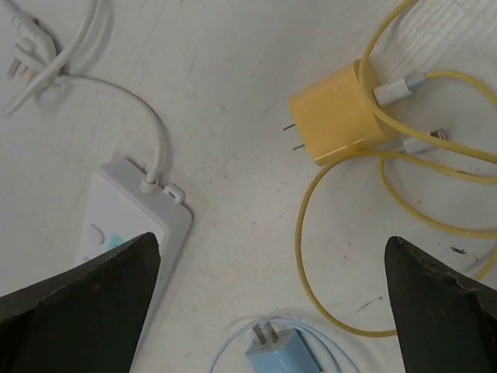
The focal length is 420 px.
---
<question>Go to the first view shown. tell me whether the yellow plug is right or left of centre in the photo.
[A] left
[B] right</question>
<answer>[B] right</answer>
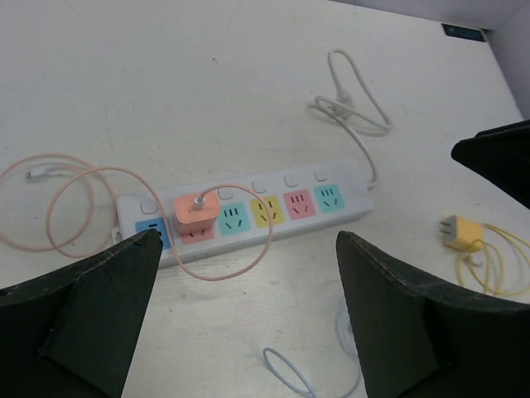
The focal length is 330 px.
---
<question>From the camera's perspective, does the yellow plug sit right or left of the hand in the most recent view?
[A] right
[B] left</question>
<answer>[A] right</answer>
